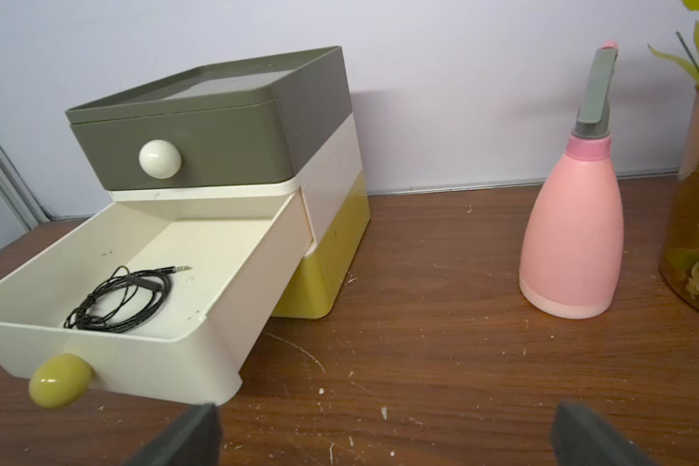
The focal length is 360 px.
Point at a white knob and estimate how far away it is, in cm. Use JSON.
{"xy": [159, 154], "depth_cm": 29.1}
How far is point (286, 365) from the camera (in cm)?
33.9
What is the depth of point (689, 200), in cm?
31.5
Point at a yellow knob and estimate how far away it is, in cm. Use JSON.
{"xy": [58, 383], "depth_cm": 22.0}
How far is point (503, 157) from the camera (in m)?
0.548
